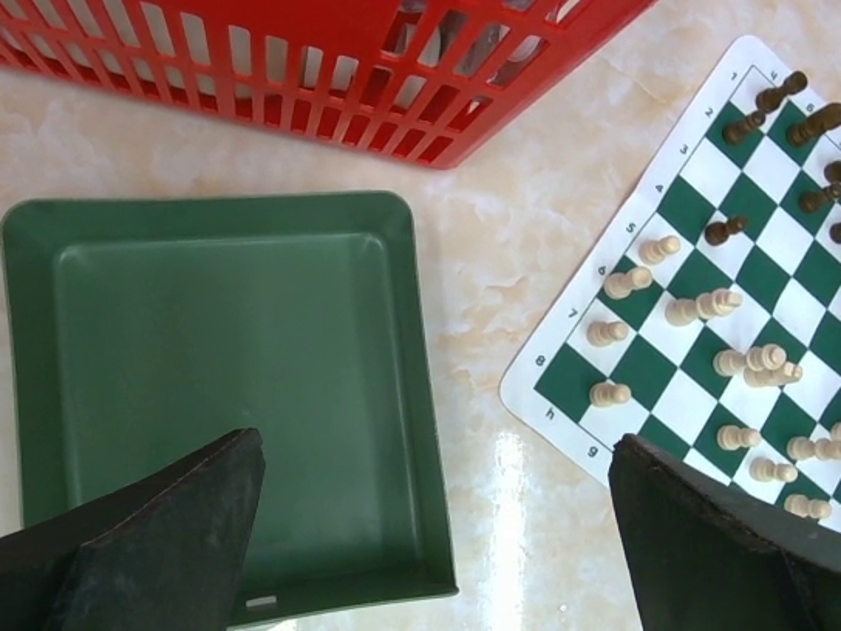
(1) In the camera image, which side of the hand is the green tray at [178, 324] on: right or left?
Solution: left
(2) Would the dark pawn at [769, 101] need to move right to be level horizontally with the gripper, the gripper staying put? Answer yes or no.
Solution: no
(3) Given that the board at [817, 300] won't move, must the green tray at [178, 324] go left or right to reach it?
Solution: right
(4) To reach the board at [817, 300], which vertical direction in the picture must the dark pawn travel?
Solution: down
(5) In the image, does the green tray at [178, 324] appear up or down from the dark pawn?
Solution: down
